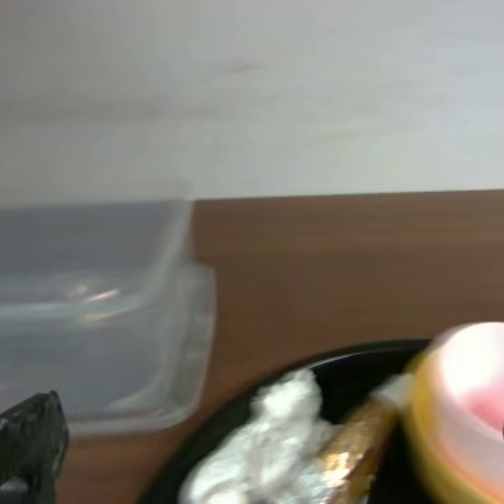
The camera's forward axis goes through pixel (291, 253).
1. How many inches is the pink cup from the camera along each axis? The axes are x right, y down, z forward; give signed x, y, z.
(4.1, 2.0, 8.8)
